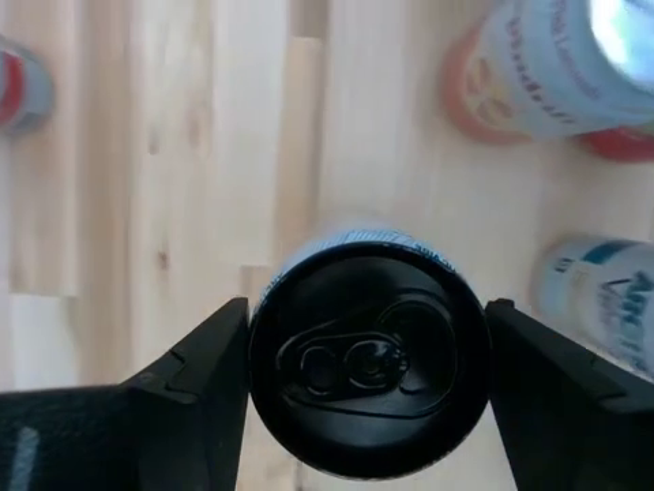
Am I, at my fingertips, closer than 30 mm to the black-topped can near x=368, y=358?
Yes.
